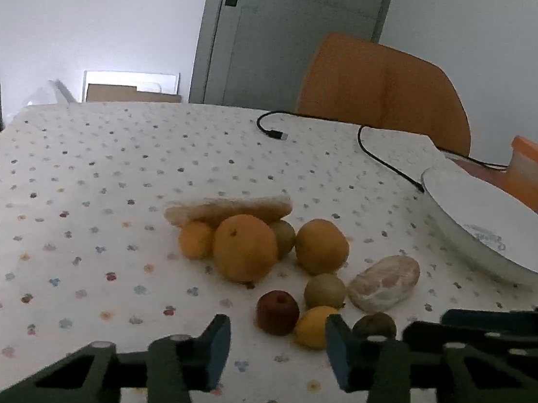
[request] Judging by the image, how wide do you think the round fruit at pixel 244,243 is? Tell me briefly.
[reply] The round fruit at pixel 244,243 measures 3.9 centimetres across.
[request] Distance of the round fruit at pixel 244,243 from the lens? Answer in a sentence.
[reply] The distance from the camera to the round fruit at pixel 244,243 is 21.3 centimetres.
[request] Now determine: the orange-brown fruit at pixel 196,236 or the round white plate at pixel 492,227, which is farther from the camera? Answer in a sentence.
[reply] Between the round white plate at pixel 492,227 and the orange-brown fruit at pixel 196,236, the one that lies farther from the camera is the round white plate.
